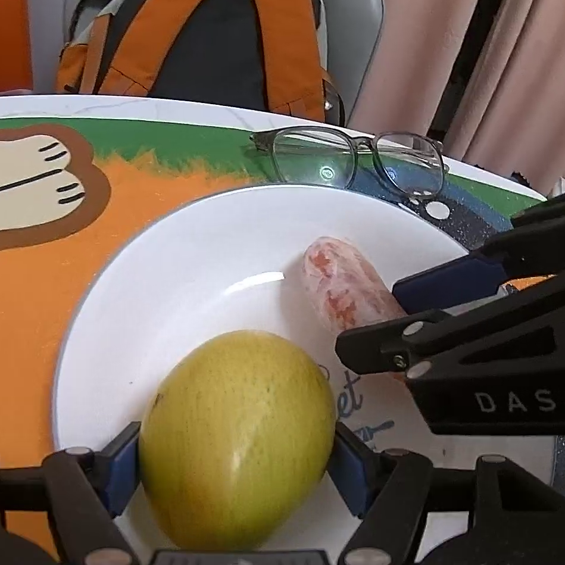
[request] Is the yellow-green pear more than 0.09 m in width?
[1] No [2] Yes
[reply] 1
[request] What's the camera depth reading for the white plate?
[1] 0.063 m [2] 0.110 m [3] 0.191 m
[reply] 3
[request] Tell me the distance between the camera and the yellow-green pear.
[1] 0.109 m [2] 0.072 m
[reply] 1
